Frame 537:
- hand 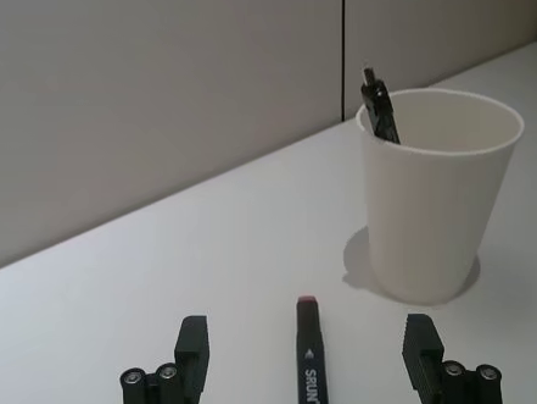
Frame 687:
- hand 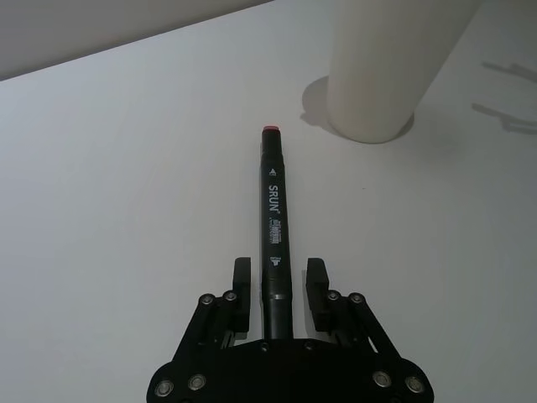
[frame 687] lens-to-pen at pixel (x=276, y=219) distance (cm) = 18
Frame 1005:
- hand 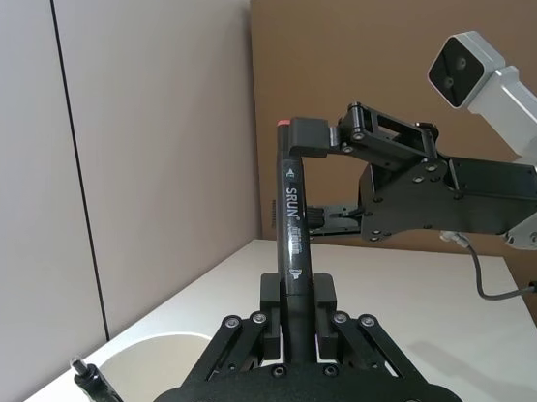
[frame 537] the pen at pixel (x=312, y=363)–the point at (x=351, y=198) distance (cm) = 19
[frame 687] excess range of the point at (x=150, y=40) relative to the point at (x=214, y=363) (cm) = 22
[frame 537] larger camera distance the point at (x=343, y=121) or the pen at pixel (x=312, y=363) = point at (x=343, y=121)
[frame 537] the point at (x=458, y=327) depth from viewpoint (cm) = 28
